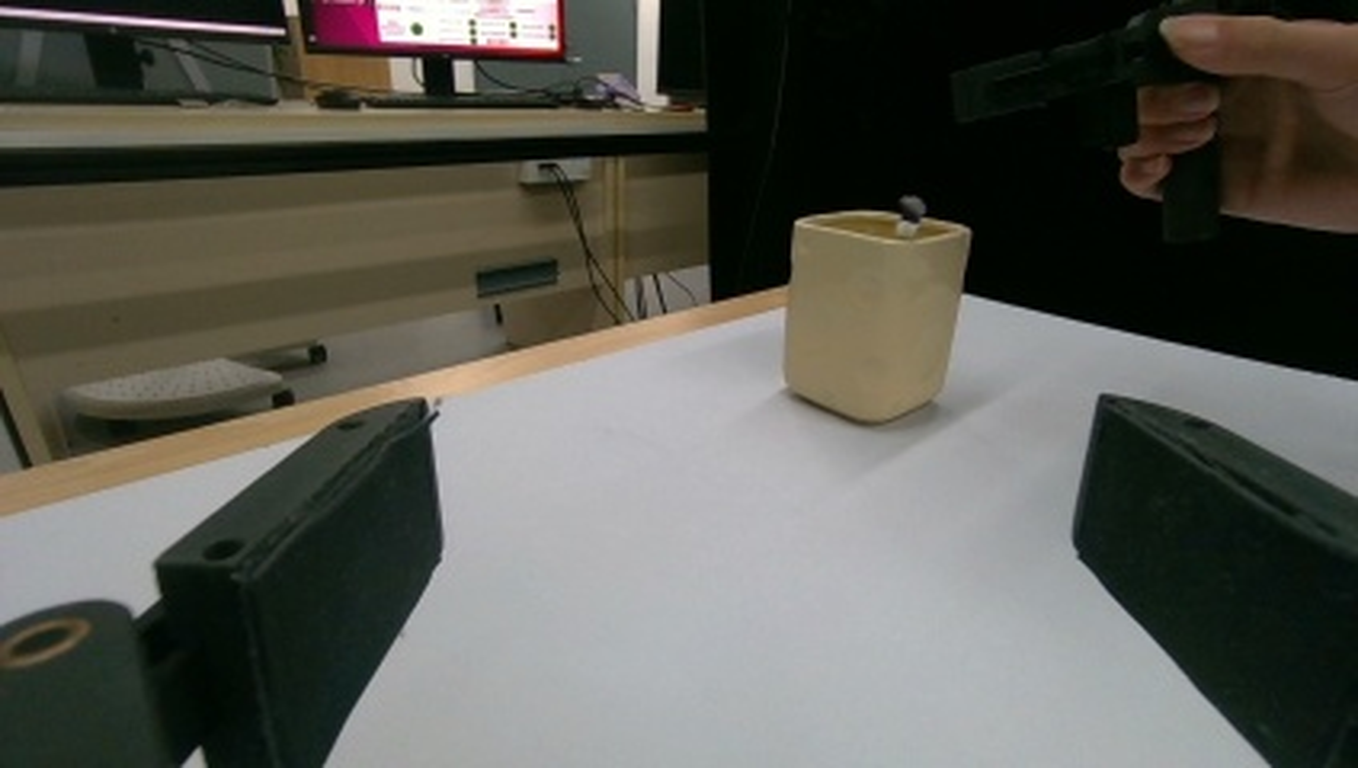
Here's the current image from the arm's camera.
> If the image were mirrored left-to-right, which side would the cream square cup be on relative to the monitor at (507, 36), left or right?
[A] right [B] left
[B]
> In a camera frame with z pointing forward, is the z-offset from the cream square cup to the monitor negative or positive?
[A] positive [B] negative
[A]
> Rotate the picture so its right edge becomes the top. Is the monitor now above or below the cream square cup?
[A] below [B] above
[A]
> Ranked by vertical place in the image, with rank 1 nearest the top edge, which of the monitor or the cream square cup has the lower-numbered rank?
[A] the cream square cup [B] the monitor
[B]
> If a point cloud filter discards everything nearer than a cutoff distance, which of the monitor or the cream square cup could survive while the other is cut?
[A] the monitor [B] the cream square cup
[A]
